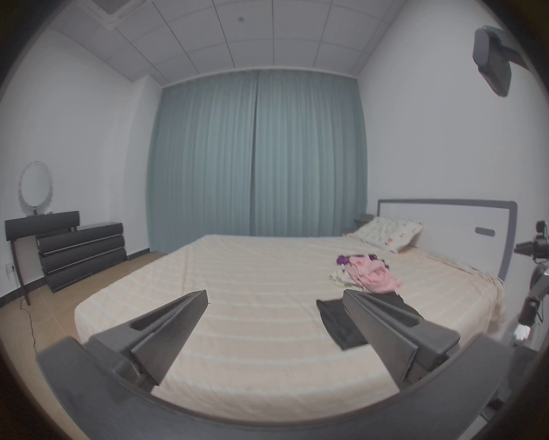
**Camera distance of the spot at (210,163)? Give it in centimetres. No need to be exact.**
184 cm.

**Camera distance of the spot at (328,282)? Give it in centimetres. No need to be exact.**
65 cm.

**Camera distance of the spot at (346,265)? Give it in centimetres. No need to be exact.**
76 cm.

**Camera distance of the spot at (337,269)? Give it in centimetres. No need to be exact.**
78 cm.

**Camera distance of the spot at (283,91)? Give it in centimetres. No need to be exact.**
174 cm.

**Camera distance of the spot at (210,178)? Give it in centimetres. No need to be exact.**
185 cm.

